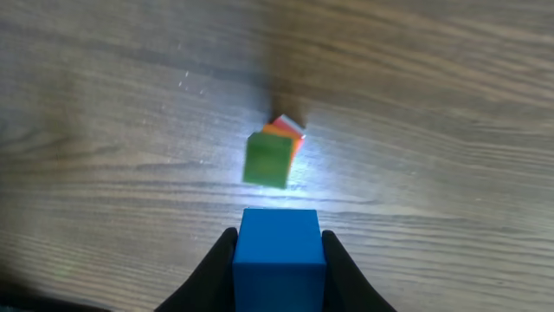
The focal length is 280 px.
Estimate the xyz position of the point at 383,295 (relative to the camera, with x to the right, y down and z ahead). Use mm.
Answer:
(112, 142, 294)

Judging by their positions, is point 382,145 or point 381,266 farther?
point 381,266

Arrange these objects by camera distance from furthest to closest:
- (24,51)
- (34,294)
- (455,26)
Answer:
(34,294), (24,51), (455,26)

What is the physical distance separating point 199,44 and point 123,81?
0.261 feet

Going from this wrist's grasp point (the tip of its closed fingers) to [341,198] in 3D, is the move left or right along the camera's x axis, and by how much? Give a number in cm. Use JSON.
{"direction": "right", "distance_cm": 6.1}

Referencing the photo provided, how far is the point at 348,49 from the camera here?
23.6 cm

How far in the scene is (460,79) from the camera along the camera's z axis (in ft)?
0.774

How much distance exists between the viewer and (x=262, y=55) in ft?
0.795

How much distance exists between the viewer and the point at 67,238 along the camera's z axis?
305 millimetres

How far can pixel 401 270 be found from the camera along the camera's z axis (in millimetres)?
285

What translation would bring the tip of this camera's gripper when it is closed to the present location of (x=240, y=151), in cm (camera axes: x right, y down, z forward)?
(-3.5, -3.6, 16.7)

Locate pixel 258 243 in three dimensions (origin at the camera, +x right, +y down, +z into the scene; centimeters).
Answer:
(-0.6, 2.5, 8.4)

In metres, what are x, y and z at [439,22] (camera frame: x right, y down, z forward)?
(0.131, -0.110, 0.227)

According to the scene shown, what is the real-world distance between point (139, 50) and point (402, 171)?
0.852 ft

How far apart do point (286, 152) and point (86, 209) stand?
0.824 feet

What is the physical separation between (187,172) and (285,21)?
163 mm

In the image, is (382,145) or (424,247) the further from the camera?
(424,247)

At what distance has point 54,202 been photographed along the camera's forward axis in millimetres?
294

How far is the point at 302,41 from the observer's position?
237mm

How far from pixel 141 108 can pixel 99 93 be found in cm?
4.2

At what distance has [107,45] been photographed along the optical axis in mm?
249

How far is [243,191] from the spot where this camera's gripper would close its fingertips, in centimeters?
18.1

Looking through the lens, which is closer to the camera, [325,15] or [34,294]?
[325,15]

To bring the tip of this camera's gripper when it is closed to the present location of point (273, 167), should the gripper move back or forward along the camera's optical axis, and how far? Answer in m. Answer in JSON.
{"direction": "forward", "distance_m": 0.063}

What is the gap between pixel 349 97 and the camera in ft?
0.806

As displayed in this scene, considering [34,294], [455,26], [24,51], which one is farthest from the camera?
[34,294]

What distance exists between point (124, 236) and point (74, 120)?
126 mm
